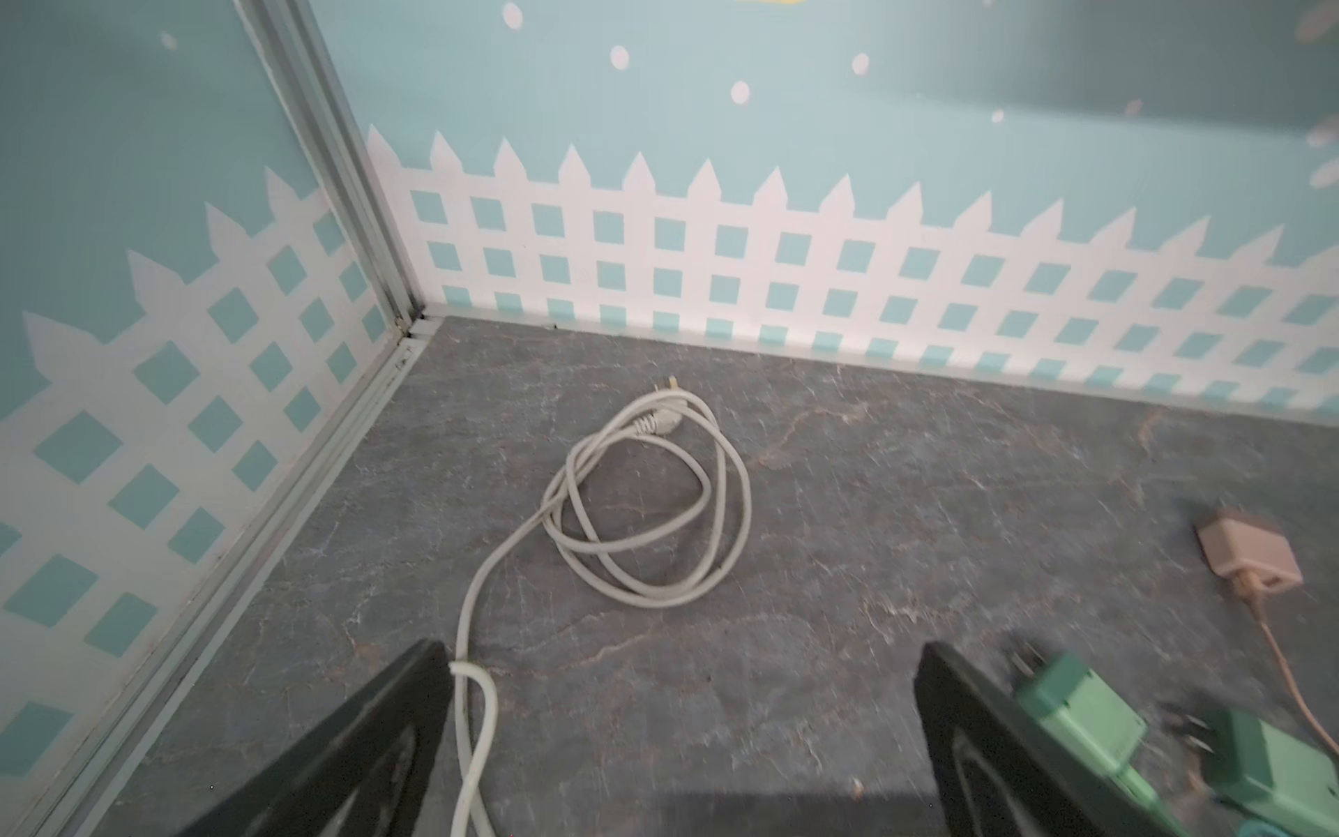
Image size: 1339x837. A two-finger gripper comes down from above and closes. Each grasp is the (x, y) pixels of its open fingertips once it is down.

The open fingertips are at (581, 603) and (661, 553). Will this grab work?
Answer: No

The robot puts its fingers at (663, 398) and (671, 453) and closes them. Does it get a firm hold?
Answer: Yes

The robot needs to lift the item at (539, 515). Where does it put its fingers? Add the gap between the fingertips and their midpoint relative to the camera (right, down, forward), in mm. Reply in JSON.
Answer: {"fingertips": [[614, 534], [631, 626]], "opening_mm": 62, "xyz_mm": [-38, 111, 322]}

